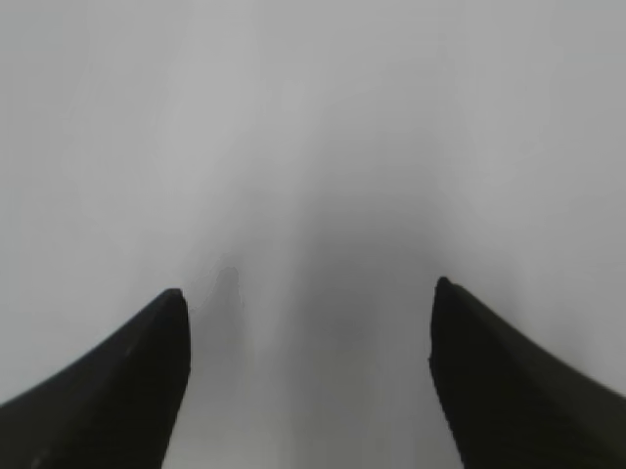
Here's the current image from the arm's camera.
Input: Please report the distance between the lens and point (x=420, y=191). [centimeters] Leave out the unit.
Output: 17.2
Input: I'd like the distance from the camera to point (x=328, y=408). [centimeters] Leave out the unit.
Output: 14.8
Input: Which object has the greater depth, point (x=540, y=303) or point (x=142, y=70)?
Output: point (x=142, y=70)
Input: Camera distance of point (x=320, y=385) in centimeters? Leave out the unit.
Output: 15.0
